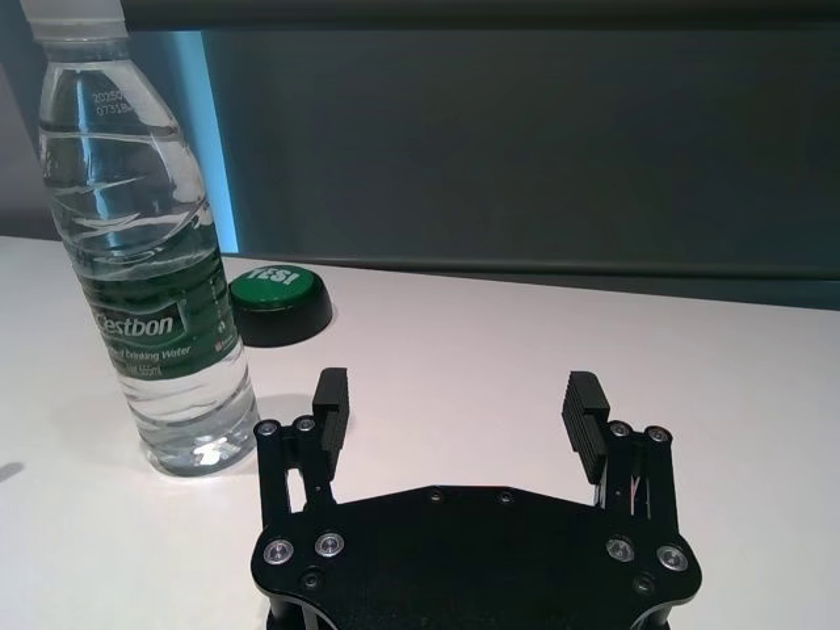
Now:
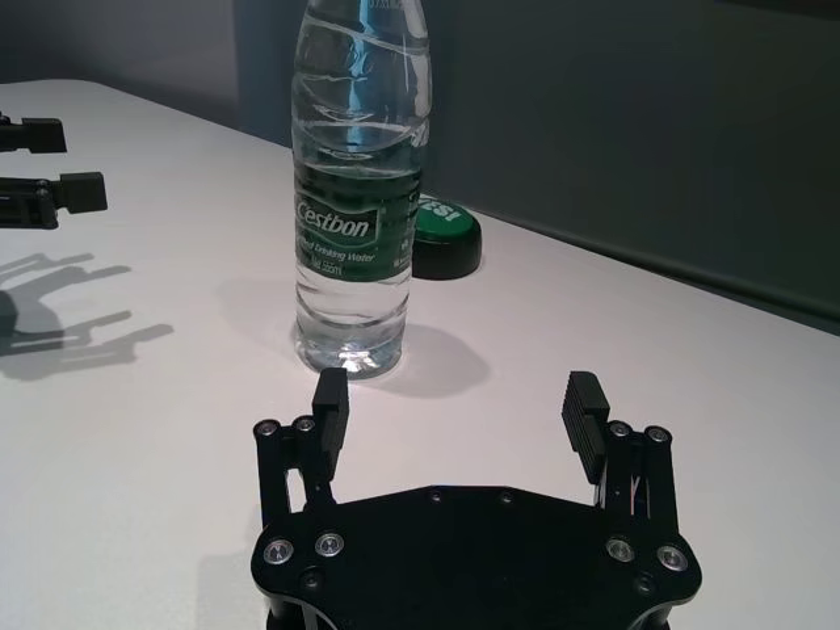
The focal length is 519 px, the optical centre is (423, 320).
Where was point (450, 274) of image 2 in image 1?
[301, 336]
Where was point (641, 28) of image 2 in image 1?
[436, 62]
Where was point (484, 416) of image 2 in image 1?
[356, 468]
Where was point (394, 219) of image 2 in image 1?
[202, 306]
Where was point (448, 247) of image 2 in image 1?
[293, 310]
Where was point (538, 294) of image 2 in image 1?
[394, 330]
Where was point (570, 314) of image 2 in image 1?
[427, 341]
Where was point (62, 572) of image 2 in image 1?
out of view
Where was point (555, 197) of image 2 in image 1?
[409, 228]
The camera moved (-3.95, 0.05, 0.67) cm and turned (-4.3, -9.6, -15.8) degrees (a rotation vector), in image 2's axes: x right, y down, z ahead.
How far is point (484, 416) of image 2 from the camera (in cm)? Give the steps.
Match in image 1: (356, 468)
Lens distortion: small
Without the rotation = (356, 468) rotated by (4.3, 9.6, 15.8) degrees = (411, 414)
Shift in x = 411 - 484 = -73 px
Pixels from centre = 411 - 423 = -12 px
Depth = (focal length * move right - pixels from centre * move ahead) / shift = (519 * (-3.95) - (-12) * 0.67) / (-73) = (-2050.05 - (-8.04)) / (-73) = -2042.01 / (-73) = 28.0 cm
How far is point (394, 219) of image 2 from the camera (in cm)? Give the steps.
Match in image 1: (202, 306)
Lens distortion: small
Without the rotation = (202, 306) rotated by (4.3, 9.6, 15.8) degrees = (313, 223)
Shift in x = 313 - 394 = -81 px
Pixels from centre = 313 - 423 = -110 px
Depth = (focal length * move right - pixels from centre * move ahead) / shift = (519 * (-3.95) - (-110) * 0.67) / (-81) = (-2050.05 - (-73.7)) / (-81) = -1976.35 / (-81) = 24.4 cm
